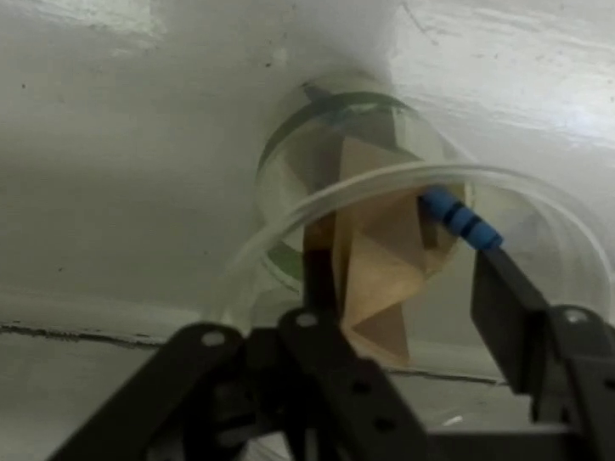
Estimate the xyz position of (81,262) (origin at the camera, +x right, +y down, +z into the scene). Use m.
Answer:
(-0.090, 0.013, 0.247)

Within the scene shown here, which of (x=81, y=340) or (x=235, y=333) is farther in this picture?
(x=81, y=340)

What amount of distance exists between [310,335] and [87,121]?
13.3cm

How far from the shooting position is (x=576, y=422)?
94mm

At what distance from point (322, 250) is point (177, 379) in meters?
0.064

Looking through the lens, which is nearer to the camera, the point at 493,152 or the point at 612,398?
the point at 612,398

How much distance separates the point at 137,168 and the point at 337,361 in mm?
144

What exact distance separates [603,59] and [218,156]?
0.471ft

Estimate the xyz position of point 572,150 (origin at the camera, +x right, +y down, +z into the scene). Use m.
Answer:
(0.104, -0.032, 0.246)

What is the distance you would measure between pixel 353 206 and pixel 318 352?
0.056m

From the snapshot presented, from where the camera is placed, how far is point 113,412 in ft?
0.323

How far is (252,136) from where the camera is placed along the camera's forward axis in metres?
0.224

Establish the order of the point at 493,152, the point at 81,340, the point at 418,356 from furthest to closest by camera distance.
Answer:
1. the point at 418,356
2. the point at 81,340
3. the point at 493,152

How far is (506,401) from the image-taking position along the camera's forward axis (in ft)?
1.079

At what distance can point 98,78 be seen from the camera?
0.204 meters

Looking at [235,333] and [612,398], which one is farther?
[235,333]

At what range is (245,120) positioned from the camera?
0.722 ft

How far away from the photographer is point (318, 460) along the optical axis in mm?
105

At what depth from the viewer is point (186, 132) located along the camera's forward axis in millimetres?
220

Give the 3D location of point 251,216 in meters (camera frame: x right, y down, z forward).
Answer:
(-0.022, -0.005, 0.244)

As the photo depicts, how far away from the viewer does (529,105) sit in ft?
0.761

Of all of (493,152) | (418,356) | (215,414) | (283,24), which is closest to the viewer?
(215,414)

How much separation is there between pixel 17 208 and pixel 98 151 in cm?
3.9
